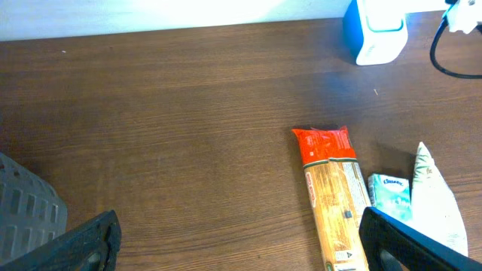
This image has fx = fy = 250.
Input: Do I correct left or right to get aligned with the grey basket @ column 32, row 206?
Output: left
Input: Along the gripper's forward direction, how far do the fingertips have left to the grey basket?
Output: 12.1 cm
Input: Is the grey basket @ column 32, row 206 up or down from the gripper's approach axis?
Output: down
